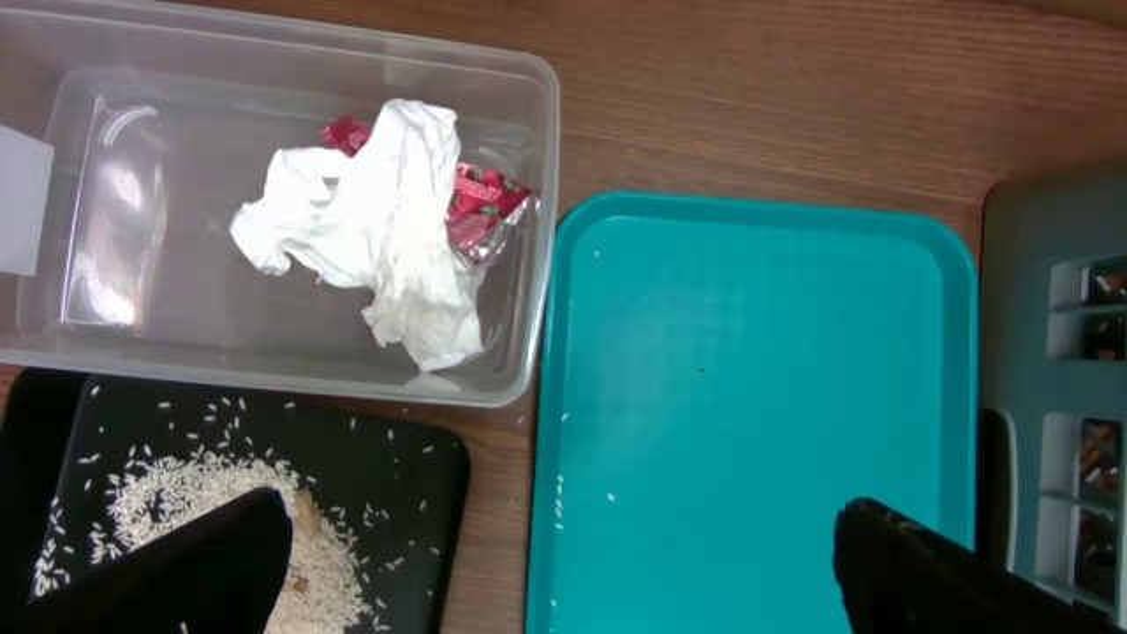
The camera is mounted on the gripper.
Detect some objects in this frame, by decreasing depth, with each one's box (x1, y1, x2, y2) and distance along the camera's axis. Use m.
- teal plastic tray: [527, 194, 977, 634]; 0.398 m
- clear plastic container: [0, 0, 558, 407]; 0.381 m
- black tray: [42, 377, 470, 632]; 0.375 m
- red candy wrapper: [322, 116, 539, 266]; 0.363 m
- white crumpled tissue: [231, 99, 484, 372]; 0.344 m

